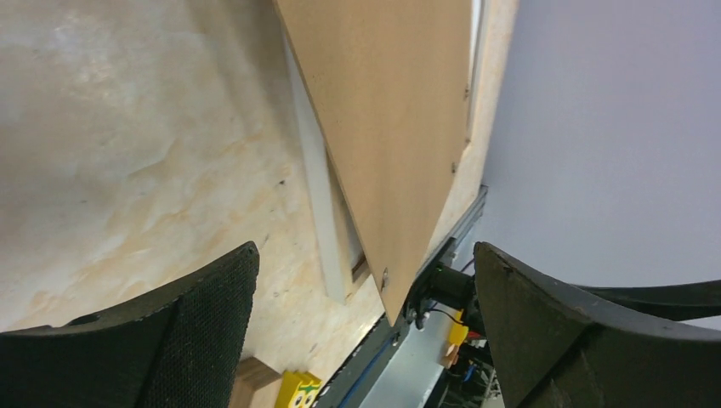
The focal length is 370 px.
Quick one: depth of the board at pixel (391, 127)? (Unit: meters)
Answer:
0.274
Which is the closer of the two, the white frame strip at pixel (316, 212) or pixel (585, 218)?
Answer:
white frame strip at pixel (316, 212)
What's the camera depth reading for pixel (153, 136)? (Unit: meters)
Answer:
0.159
How far is pixel (346, 22) from where the picture was taken? (Unit: meters)
Answer:
0.195
Pixel (233, 277) — depth? (Unit: meters)
Answer:
0.117
So how far away from us is pixel (244, 385) in this picture? (Unit: meters)
Answer:
0.241
